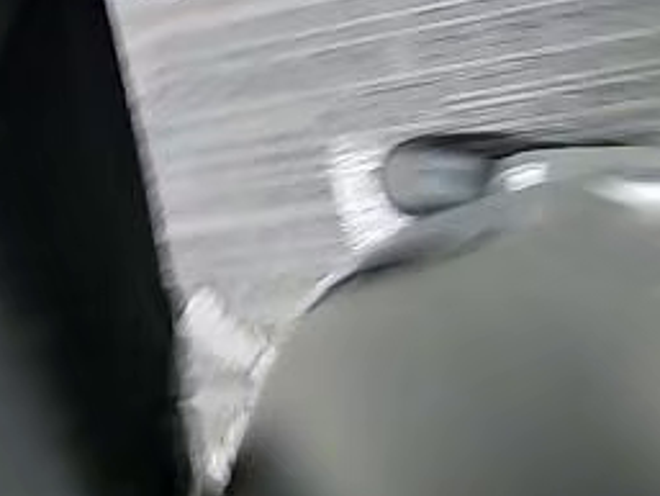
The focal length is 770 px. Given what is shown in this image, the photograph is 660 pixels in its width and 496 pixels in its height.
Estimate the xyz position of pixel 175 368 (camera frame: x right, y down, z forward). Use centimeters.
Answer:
(-1.6, 1.2, 8.0)

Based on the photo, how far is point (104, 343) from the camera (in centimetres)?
6.7

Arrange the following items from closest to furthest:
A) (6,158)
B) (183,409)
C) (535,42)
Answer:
(6,158) → (183,409) → (535,42)

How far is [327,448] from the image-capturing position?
8.2 centimetres

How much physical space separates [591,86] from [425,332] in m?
0.553

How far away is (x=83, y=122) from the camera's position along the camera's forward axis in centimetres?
6.0

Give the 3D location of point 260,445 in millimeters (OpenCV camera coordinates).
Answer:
(-8, 21, 87)

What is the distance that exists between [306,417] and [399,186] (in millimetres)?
551

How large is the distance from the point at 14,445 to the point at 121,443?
0.033 feet

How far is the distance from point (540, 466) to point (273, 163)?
1.915 feet

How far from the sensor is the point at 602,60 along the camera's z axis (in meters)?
0.589

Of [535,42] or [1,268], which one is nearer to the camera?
[1,268]

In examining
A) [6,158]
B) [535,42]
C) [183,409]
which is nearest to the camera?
[6,158]

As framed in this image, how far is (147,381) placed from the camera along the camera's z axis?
7.4cm

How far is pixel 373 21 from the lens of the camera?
0.610m

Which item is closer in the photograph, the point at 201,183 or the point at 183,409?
the point at 183,409

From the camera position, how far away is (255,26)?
630mm

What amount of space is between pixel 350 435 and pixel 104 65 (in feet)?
0.146

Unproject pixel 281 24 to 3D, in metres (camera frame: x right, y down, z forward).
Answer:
(-0.039, -0.186, 0.625)

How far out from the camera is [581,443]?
0.261 feet

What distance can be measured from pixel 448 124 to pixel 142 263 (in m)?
0.567

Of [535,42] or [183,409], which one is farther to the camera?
[535,42]

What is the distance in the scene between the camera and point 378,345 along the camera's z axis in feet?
0.294
